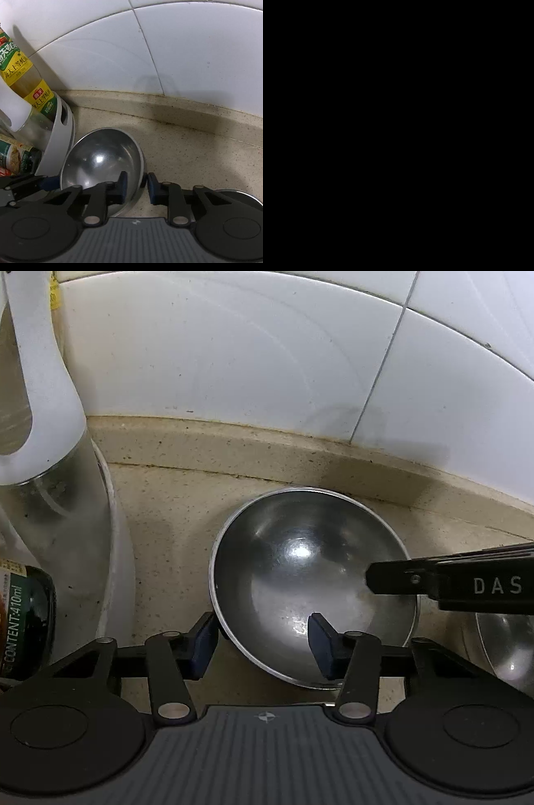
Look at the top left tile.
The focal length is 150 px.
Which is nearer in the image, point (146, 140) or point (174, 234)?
point (174, 234)

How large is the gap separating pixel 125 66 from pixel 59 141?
0.164m

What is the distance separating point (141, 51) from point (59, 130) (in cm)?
18.6

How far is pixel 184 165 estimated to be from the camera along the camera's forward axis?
0.603 ft

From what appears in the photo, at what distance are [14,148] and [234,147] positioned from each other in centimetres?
34.7

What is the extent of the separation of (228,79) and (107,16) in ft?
0.464

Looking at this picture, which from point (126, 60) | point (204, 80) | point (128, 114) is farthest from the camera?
point (128, 114)

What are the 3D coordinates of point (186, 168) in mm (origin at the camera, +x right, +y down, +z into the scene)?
(71, 47, 181)

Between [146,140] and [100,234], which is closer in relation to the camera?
[100,234]

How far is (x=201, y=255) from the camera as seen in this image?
32 millimetres

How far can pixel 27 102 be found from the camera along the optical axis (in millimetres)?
190

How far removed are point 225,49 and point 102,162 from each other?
0.183m

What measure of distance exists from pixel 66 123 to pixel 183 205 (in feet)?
0.840

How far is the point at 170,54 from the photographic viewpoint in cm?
13.8

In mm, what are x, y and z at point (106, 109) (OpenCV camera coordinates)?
(-49, -42, 286)

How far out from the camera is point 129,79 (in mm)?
205

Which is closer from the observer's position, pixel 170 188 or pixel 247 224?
pixel 247 224

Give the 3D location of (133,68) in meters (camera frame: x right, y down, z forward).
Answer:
(0.002, -0.081, 0.182)

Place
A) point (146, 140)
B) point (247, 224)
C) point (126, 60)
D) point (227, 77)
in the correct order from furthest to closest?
point (146, 140)
point (126, 60)
point (227, 77)
point (247, 224)

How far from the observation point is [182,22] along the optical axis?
0.327 ft

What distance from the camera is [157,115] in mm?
223

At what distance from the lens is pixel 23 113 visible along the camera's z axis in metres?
0.178

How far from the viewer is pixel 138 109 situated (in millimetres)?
234
